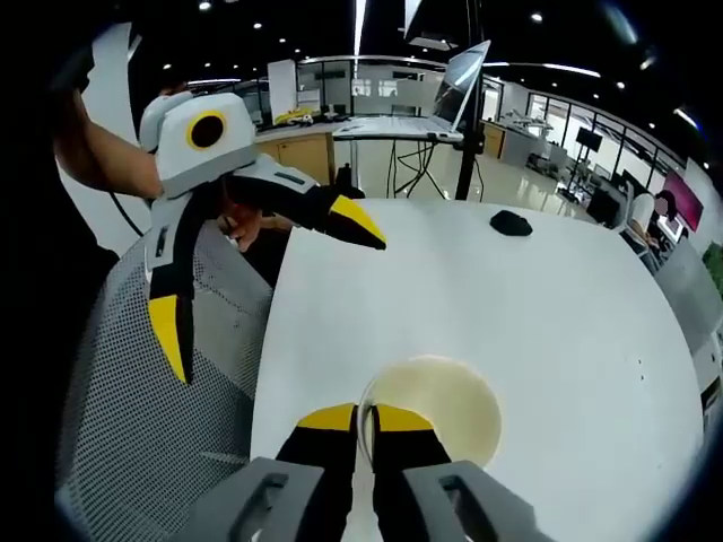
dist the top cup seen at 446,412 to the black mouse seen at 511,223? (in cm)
I get 44 centimeters.
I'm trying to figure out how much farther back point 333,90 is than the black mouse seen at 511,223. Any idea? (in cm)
It's 384 centimeters farther away.
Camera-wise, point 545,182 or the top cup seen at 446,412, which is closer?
Looks like the top cup seen at 446,412.
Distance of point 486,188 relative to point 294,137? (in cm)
242 centimeters
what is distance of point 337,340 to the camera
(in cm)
26 centimeters from the camera.
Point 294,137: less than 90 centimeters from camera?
no
